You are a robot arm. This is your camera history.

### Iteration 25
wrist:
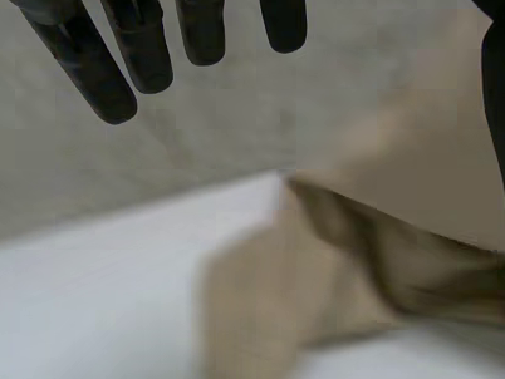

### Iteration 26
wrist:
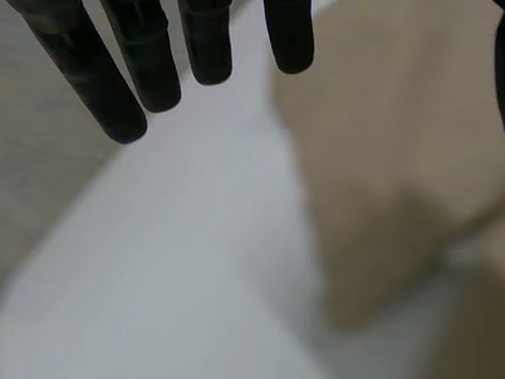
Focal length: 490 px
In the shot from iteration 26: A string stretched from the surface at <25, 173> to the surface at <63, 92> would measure 11.5 cm.
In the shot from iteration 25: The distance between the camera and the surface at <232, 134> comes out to 70.0 cm.
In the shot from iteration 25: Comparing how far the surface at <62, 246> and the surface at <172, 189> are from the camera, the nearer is the surface at <62, 246>.
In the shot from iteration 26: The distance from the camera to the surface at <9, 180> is 64.5 cm.
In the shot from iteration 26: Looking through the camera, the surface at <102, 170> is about 65.8 cm away.
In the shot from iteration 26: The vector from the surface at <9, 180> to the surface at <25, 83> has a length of 12.3 cm.
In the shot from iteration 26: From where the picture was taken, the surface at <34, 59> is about 60.6 cm away.
